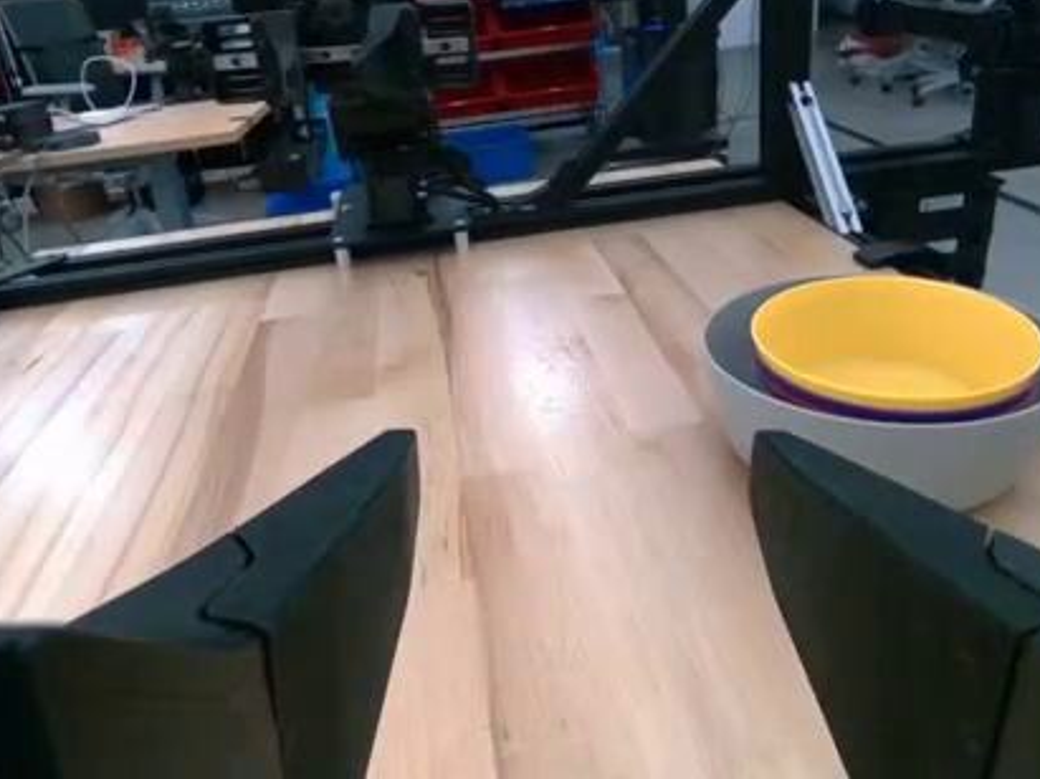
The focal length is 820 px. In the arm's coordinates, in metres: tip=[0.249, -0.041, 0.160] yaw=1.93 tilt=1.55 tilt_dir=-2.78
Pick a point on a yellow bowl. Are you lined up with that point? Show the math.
Yellow bowl: at (897, 342)
Where the gripper would land if it went straight down: below the image
Offset right in the image: about 0.166 m
Offset up in the image: about 0.274 m
Image right, in the arm's axes = (cos(yaw), sin(yaw)) = (cos(1.93), sin(1.93)) = (-0.352, 0.936)
Image up, in the arm's axes = (-sin(yaw), cos(yaw)) = (-0.936, -0.352)
Move = offset right * image right + offset up * image up = 0.166 * (-0.352, 0.936) + 0.274 * (-0.936, -0.352) = (-0.315, 0.059) m
Goal = tip + move = (0.249, -0.041) + (-0.315, 0.059) = (-0.066, 0.018) m
Length of the move = sqrt((-0.315)^2 + 0.059^2) = 0.320 m
Lined up (within 0.02 m)? 0.320 >= 0.02, so no
